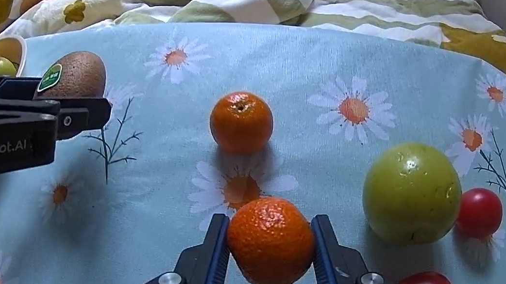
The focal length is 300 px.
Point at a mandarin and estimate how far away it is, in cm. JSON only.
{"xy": [271, 242], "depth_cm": 9.8}
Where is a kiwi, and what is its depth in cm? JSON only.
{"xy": [80, 80], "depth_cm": 14.1}
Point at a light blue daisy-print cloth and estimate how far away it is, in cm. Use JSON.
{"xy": [315, 60], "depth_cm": 22.6}
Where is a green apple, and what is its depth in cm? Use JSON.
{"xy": [411, 194], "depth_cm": 12.2}
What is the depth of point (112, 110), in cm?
20.3
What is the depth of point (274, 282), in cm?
10.2
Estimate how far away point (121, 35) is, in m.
0.25
